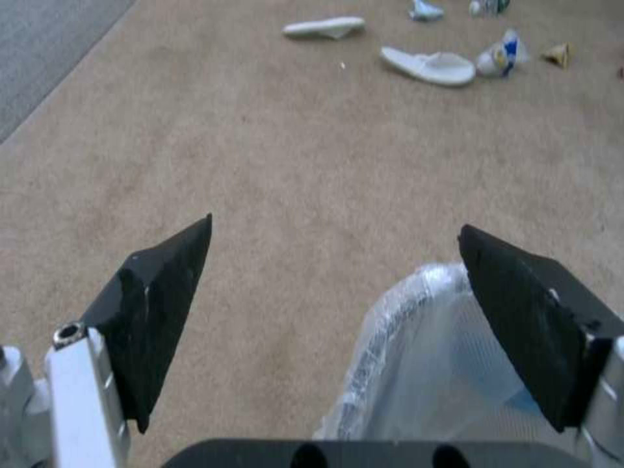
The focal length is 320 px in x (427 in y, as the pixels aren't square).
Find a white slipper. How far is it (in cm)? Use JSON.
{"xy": [445, 69], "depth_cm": 85.3}
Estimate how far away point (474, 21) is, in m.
1.076
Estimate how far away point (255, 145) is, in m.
0.690
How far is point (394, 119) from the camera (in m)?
0.763
